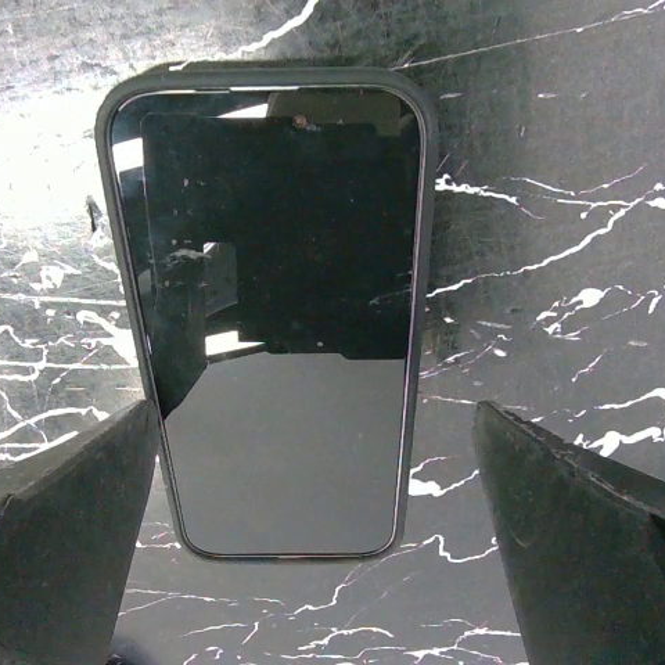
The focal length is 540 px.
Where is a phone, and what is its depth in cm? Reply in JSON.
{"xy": [269, 194], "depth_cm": 12.3}
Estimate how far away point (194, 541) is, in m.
0.180
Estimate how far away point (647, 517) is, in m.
0.070
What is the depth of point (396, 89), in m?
0.113
